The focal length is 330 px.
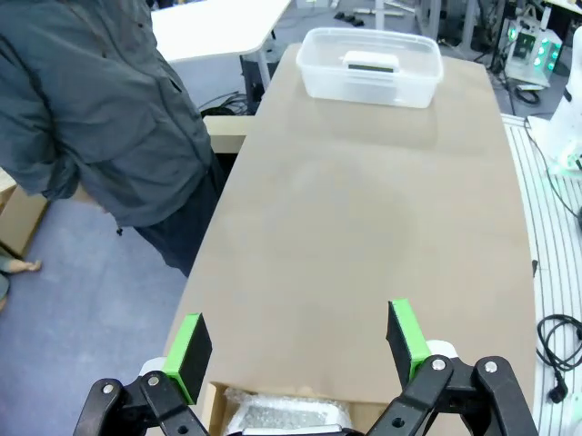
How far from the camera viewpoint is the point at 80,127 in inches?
19.53

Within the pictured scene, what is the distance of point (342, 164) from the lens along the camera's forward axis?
0.639m

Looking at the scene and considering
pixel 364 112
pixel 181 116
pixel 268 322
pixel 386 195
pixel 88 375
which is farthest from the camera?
pixel 88 375

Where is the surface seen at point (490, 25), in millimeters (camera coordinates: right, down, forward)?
(1666, -1672, 2082)

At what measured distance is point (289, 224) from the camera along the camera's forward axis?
0.580m

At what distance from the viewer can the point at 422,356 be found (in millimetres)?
99

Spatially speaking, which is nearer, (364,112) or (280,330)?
(280,330)

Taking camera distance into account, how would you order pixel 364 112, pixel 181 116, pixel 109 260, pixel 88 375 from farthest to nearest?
pixel 109 260 > pixel 88 375 > pixel 364 112 > pixel 181 116

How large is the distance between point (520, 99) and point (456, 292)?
2.360 metres

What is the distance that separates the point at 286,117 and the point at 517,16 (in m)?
2.539

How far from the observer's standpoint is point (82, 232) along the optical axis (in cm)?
181.6

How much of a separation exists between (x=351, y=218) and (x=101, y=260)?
1.676 metres

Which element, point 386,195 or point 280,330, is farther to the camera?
point 386,195

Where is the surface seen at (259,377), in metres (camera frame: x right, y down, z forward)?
(-0.050, 0.227, 0.449)

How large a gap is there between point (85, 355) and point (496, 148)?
1.937 meters

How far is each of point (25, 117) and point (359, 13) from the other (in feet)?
11.263

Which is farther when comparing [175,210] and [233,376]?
[175,210]

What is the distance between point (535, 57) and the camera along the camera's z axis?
2018 millimetres

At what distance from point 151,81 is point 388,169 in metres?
0.499

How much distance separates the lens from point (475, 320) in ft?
1.480

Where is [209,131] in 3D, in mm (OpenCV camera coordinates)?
(-465, -508, 1742)

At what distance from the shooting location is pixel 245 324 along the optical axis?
1.622ft

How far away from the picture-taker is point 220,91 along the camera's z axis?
231.4 cm
